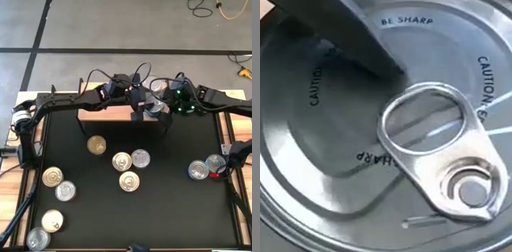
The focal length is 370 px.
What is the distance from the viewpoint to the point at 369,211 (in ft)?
0.278

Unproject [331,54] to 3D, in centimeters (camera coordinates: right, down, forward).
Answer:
(-1.5, -2.0, 10.1)

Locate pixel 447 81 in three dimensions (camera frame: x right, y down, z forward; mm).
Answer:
(16, -12, 97)

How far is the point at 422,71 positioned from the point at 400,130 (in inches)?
0.73

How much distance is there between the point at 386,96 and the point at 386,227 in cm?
3.3

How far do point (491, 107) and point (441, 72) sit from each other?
0.052 feet

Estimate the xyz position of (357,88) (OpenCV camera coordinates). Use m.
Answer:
(-0.008, -0.010, 0.098)

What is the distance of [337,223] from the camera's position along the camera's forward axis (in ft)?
0.274

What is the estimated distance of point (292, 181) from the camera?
3.42 inches

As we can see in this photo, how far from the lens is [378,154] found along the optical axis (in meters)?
0.090

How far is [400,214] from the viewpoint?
0.275ft

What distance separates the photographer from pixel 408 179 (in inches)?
3.42

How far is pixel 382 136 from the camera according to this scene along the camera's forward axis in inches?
3.60

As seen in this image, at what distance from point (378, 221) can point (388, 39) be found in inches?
1.93

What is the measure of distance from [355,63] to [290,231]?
0.046m

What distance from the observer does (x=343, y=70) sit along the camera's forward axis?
100 mm

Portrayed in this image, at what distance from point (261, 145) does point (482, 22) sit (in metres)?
0.067

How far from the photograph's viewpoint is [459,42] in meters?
0.100

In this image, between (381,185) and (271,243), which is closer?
(381,185)

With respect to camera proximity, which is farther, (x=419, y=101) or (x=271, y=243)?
(x=271, y=243)
